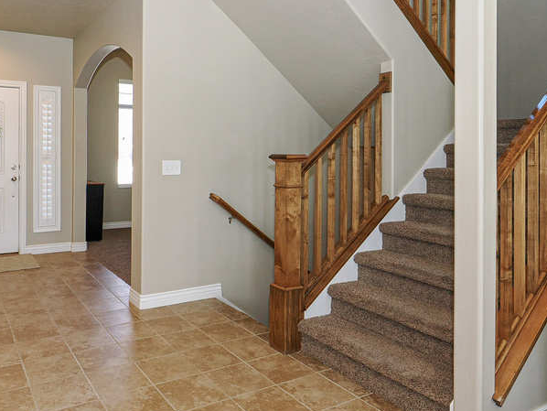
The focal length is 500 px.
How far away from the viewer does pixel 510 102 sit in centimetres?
478

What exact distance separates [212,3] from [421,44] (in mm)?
1686

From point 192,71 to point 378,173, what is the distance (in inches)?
65.0

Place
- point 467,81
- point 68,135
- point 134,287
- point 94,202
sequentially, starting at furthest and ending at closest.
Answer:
point 94,202
point 68,135
point 134,287
point 467,81

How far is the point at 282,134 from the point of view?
4.59 metres

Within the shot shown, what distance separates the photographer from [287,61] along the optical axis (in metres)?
4.26

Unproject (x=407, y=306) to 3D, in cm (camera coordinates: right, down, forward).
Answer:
(74, 55, 304)

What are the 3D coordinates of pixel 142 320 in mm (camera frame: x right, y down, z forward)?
(-976, 844, 3686)

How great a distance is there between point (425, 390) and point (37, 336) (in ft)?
7.88

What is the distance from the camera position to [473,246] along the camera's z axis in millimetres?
2198

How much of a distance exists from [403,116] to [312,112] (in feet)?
3.85

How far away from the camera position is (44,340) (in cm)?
323

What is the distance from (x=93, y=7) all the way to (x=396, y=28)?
2707 mm

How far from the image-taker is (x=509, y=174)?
233cm

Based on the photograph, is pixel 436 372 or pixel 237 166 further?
pixel 237 166

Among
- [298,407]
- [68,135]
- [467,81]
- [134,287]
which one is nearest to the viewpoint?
[467,81]

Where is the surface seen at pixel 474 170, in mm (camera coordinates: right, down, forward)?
(804, -152, 2170)

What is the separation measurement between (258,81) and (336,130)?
124cm

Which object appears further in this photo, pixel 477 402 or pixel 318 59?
pixel 318 59

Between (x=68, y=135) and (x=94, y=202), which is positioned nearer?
(x=68, y=135)

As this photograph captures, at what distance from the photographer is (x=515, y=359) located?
7.89 feet

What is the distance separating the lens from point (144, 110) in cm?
370

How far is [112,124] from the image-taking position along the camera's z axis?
25.1ft
